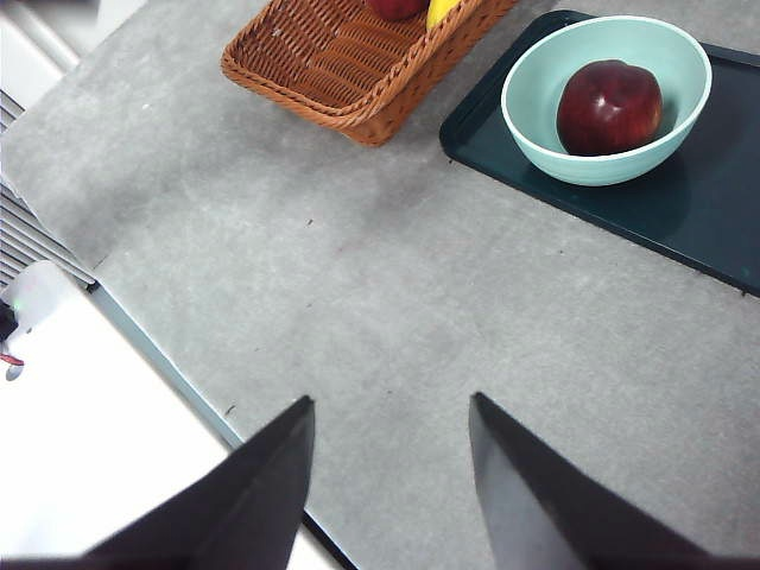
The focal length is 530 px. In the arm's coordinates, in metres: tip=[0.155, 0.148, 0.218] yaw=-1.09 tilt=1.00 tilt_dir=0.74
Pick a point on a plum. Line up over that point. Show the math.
Plum: pixel (609, 106)
Going straight down, the gripper lands at: (524, 537)
Error right in the image ≈ 0.088 m
Error up in the image ≈ 0.226 m
Image right, in the arm's axes = (cos(yaw), sin(yaw)) = (cos(-1.09), sin(-1.09)) = (0.462, -0.887)
Image up, in the arm's axes = (-sin(yaw), cos(yaw)) = (0.887, 0.462)
Move = error right · image right + error up · image up = 0.088 · (0.462, -0.887) + 0.226 · (0.887, 0.462) = (0.241, 0.026) m
New position = tip + move = (0.155, 0.148) + (0.241, 0.026) = (0.396, 0.174) m
Length of the move = √(0.241² + 0.026²) = 0.242 m
Lined up already (within 0.02 m)? 0.242 ≥ 0.02, so no
